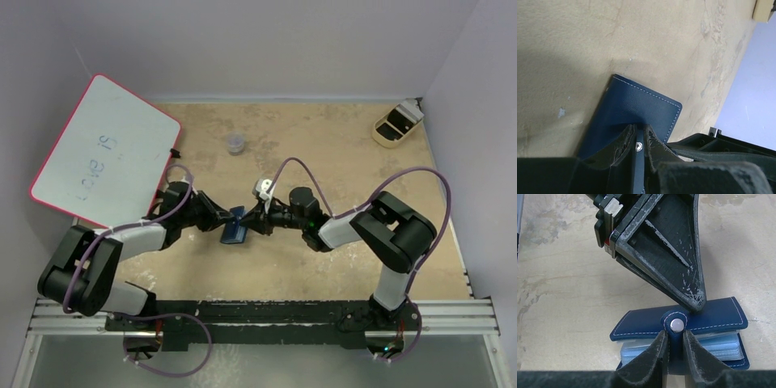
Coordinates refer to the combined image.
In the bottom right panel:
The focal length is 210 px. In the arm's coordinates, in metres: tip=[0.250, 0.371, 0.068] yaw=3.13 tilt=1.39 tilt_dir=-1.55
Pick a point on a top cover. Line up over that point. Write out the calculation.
Top cover: at (719, 311)
Going straight down, the gripper lands at: (674, 333)
Offset right in the image ≈ 0.034 m
Offset up in the image ≈ 0.026 m
Image right, in the arm's axes = (cos(yaw), sin(yaw)) = (cos(3.13), sin(3.13)) = (-1.000, 0.012)
Image up, in the arm's axes = (-sin(yaw), cos(yaw)) = (-0.012, -1.000)
Move = offset right × image right + offset up × image up = 0.034 × (-1.000, 0.012) + 0.026 × (-0.012, -1.000) = (-0.034, -0.026) m
New position = tip + move = (0.250, 0.371) + (-0.034, -0.026) = (0.216, 0.345) m
Length of the move = √((-0.034)² + (-0.026)²) = 0.043 m
Lined up already (within 0.02 m)? 0.043 ≥ 0.02, so no
